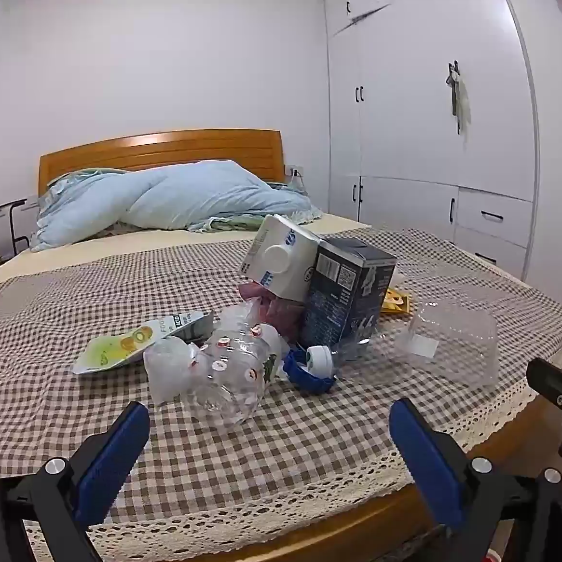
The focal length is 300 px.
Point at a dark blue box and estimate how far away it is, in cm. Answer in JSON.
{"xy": [345, 291], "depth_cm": 27.0}
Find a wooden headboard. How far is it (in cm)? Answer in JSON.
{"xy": [162, 151], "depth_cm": 167.6}
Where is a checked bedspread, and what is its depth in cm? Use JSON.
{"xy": [32, 382], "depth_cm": 26.3}
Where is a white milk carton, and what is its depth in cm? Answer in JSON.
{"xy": [280, 262], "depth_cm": 28.3}
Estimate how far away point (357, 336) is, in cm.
30.3
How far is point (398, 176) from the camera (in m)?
1.517
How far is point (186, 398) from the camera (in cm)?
25.8
